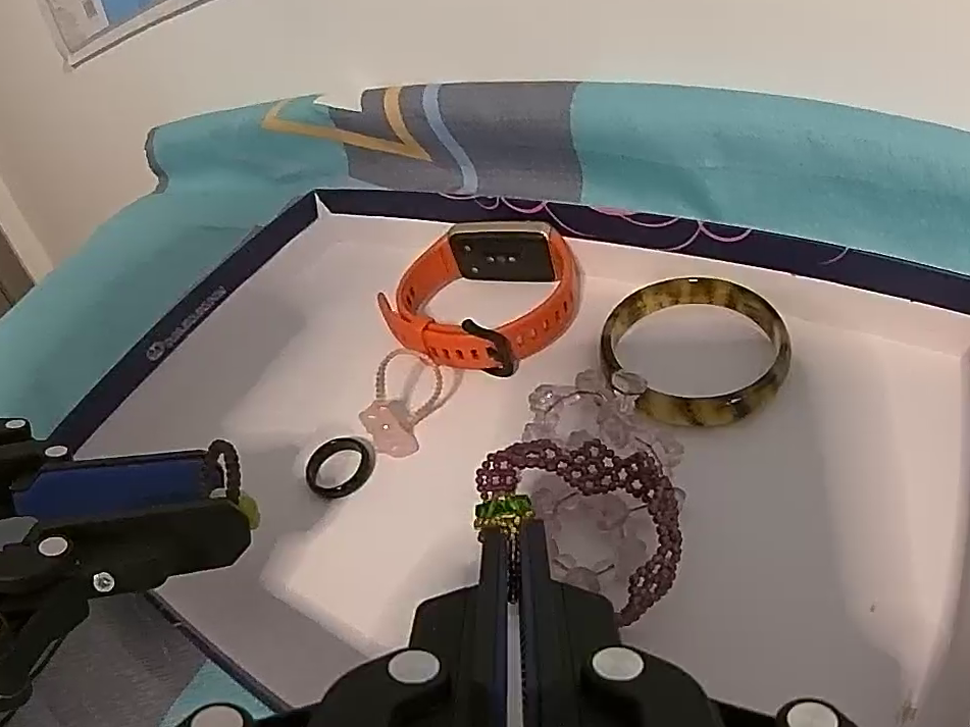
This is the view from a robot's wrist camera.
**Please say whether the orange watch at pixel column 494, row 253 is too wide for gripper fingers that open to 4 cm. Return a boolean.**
true

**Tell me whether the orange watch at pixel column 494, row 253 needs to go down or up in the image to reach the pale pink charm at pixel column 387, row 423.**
down

